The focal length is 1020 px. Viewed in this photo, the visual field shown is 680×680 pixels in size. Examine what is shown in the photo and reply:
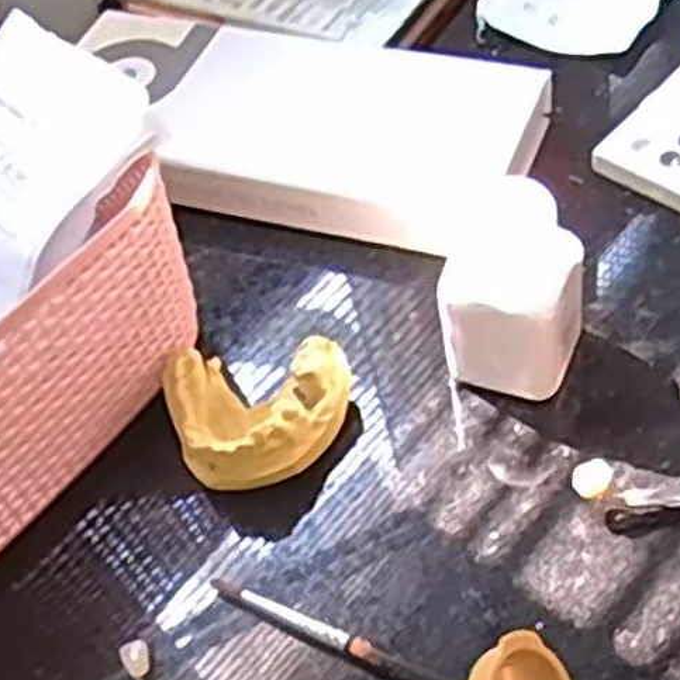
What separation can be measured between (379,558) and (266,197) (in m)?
0.17

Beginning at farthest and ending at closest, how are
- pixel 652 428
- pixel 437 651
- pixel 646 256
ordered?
pixel 646 256 > pixel 652 428 > pixel 437 651

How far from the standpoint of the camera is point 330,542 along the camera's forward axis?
33.4 cm

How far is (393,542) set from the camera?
330mm

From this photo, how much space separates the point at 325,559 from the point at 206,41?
26.7 cm

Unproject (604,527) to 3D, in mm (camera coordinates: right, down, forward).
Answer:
(86, 61, 319)

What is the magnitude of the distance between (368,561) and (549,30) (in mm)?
292

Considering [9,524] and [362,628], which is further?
[9,524]

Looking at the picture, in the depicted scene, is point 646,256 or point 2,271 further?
point 646,256

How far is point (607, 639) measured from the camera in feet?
0.97

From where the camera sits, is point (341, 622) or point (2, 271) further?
point (2, 271)

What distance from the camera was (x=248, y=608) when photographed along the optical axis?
1.055 ft

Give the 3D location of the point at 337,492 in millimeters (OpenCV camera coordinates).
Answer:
(-1, 52, 347)

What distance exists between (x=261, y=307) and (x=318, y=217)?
0.153ft

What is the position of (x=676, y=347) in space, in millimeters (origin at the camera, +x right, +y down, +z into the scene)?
(123, 2, 361)

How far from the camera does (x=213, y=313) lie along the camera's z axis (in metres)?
0.41

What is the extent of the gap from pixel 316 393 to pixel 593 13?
262 mm

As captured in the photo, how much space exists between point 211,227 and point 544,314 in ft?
0.56

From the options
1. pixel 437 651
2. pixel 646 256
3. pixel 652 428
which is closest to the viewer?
pixel 437 651

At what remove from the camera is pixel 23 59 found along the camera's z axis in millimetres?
370

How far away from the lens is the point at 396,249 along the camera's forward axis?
416 millimetres

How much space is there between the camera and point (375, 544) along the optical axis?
1.085 ft

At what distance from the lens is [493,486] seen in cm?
33.7
